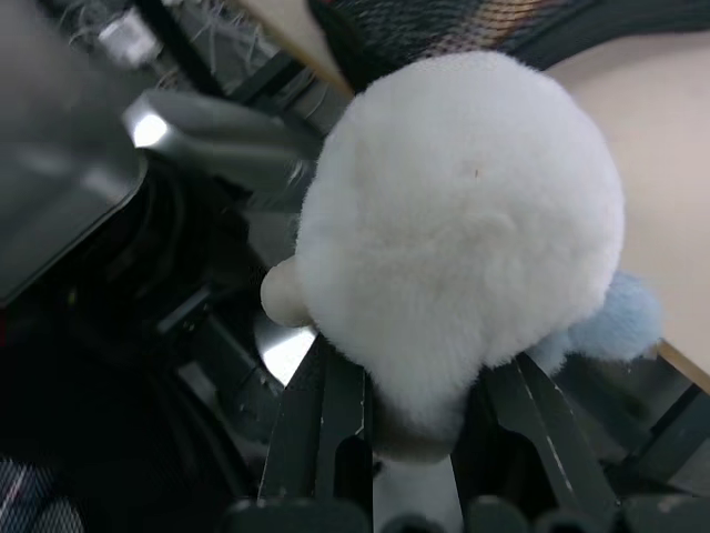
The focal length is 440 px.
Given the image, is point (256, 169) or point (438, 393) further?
point (256, 169)

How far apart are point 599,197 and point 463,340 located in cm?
2.9

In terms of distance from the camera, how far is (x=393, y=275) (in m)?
0.065

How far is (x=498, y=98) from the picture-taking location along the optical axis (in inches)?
2.63

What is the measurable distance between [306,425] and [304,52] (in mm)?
222

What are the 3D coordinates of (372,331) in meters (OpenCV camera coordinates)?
(0.004, 0.010, 0.067)

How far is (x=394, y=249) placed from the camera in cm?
6.4

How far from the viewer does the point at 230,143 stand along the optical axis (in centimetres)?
37.8

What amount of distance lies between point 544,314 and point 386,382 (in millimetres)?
26

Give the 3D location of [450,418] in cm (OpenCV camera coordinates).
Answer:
(1.6, 2.4, 7.0)

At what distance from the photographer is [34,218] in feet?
0.571

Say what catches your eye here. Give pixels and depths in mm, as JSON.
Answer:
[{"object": "white fluffy pom-pom", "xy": [466, 221], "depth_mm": 61}, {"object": "pale blue tuft", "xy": [627, 318], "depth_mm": 70}]

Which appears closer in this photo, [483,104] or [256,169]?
[483,104]

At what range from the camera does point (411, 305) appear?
0.210 ft

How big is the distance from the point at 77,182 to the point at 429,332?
179mm

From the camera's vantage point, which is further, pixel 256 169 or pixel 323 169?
pixel 256 169

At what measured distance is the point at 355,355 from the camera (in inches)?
2.78

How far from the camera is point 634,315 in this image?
0.071 metres
